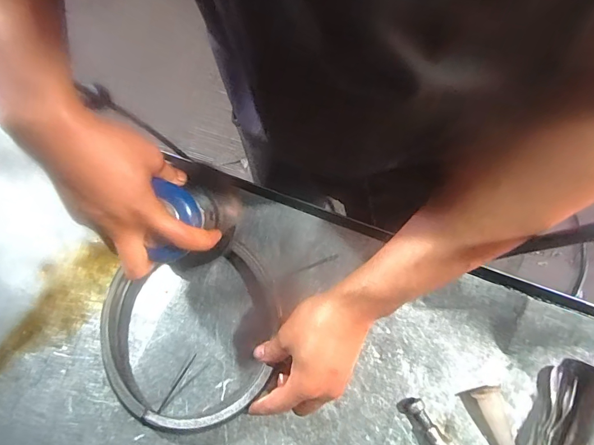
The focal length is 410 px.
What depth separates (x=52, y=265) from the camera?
1.587 feet

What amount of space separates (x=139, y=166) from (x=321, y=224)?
0.217m

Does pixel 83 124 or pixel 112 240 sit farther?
pixel 112 240

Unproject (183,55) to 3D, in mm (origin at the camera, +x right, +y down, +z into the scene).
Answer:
(-425, -621, 1477)

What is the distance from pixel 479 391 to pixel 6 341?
0.517 metres

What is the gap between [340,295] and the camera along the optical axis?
0.354 m

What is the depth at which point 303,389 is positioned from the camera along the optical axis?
35.7 cm

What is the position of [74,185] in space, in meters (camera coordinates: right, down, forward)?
(-0.170, -0.028, 0.304)

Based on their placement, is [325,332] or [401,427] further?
[401,427]

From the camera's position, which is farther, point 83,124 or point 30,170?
point 30,170

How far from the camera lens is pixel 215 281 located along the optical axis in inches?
18.33

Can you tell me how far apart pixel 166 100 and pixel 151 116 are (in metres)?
0.087

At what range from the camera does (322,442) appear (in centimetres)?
42.5

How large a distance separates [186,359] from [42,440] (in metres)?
0.162

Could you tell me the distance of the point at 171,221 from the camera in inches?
13.45

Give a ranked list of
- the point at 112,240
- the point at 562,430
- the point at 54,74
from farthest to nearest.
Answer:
the point at 562,430, the point at 112,240, the point at 54,74

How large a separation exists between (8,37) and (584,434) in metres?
0.577

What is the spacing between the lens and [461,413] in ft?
1.414

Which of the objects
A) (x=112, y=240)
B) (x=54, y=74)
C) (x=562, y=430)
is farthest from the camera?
(x=562, y=430)

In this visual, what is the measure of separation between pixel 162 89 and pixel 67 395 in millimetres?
1211

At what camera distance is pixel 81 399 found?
0.428m

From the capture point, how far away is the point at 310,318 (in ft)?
1.179

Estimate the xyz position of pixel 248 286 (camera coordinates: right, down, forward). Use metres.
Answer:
(-0.057, 0.073, 0.466)
